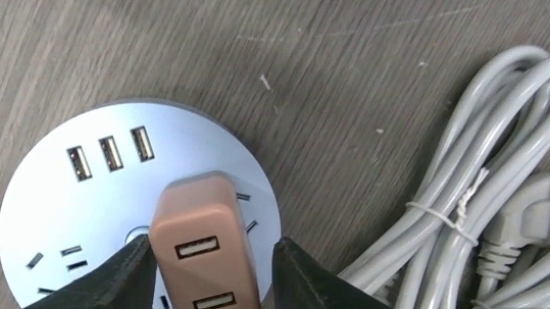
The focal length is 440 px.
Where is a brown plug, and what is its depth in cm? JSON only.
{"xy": [199, 244], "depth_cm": 12.5}
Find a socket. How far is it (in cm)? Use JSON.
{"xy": [140, 144], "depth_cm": 16.3}
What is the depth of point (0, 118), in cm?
18.1
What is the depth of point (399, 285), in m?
0.196
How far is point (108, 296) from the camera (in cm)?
9.1
